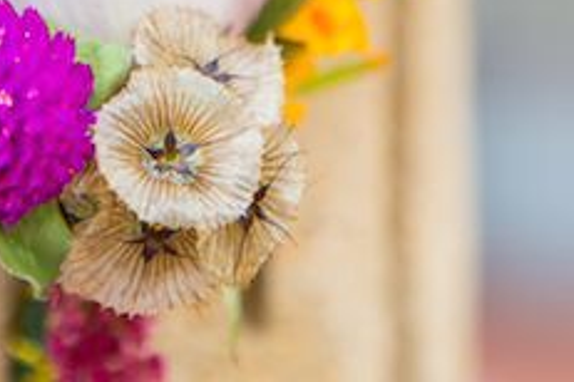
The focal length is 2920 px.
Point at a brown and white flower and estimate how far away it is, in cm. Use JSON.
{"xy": [180, 150], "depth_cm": 33.8}
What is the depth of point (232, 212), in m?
0.34
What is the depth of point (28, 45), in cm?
33.6
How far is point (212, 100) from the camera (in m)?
0.34
